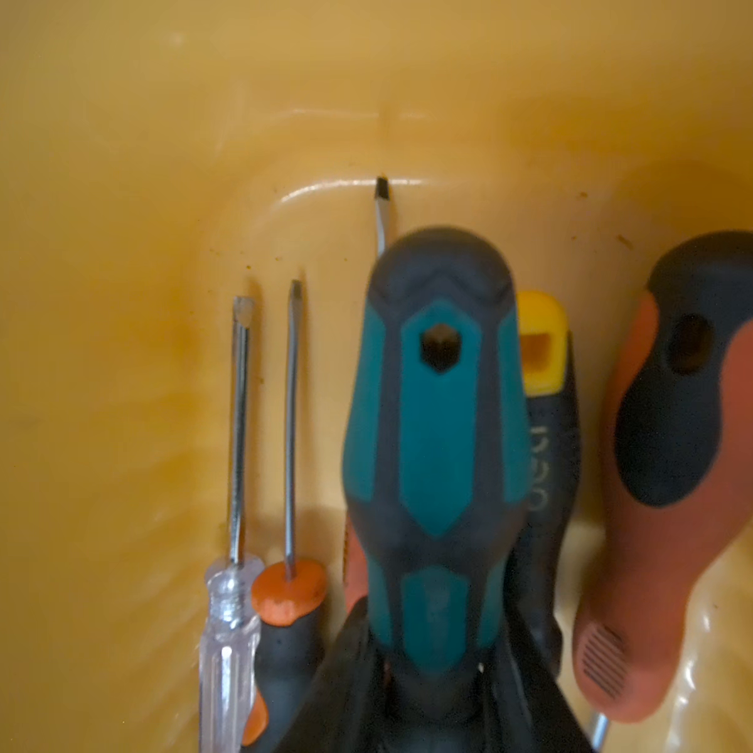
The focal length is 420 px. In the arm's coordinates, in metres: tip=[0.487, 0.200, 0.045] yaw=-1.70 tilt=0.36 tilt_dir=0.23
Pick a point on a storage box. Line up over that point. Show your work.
Storage box: pixel (44, 261)
Spot straight below the gripper: (438, 617)
Error right in the image ≈ -0.065 m
Error up in the image ≈ 0.071 m
Image right, in the arm's axes = (cos(yaw), sin(yaw)) = (cos(-1.70), sin(-1.70)) = (-0.129, -0.992)
Image up, in the arm's axes = (-sin(yaw), cos(yaw)) = (0.992, -0.129)
Move = error right × image right + error up × image up = -0.065 × (-0.129, -0.992) + 0.071 × (0.992, -0.129) = (0.079, 0.055) m
Goal = tip + move = (0.487, 0.200) + (0.079, 0.055) = (0.566, 0.255) m
Length of the move = √(0.079² + 0.055²) = 0.096 m
Already lined up (within 0.02 m)? 0.096 ≥ 0.02, so no
